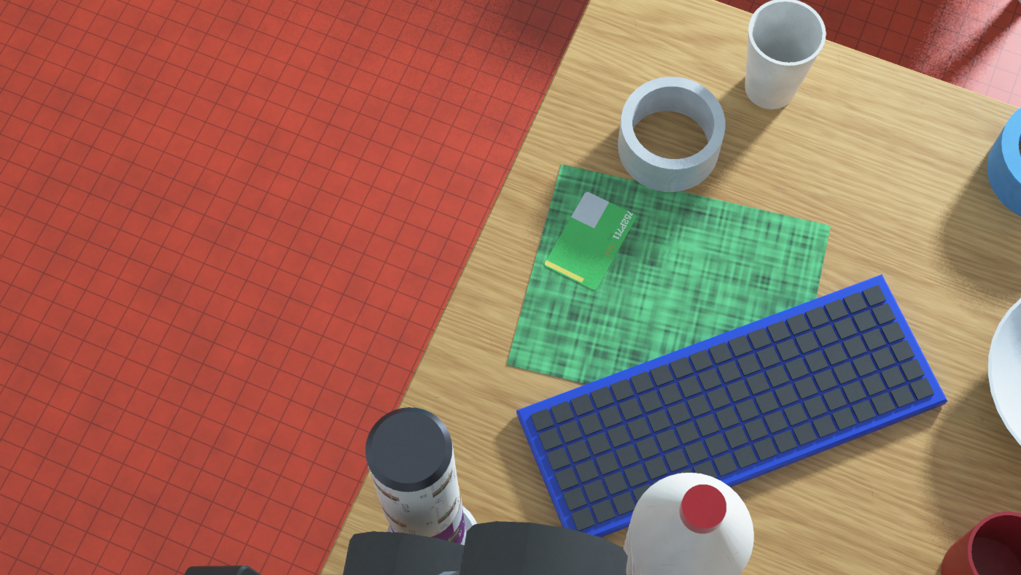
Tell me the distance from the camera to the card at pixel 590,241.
Close to 143 centimetres.

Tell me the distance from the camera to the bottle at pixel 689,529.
Close to 103 centimetres.

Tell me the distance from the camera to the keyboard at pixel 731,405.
Close to 136 centimetres.

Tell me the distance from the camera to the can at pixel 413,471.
Close to 93 centimetres.

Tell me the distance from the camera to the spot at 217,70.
Close to 220 centimetres.

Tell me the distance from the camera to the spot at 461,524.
Close to 110 centimetres.

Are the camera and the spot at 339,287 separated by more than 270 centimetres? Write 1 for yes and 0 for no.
0

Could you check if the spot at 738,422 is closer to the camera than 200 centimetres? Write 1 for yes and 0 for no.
1

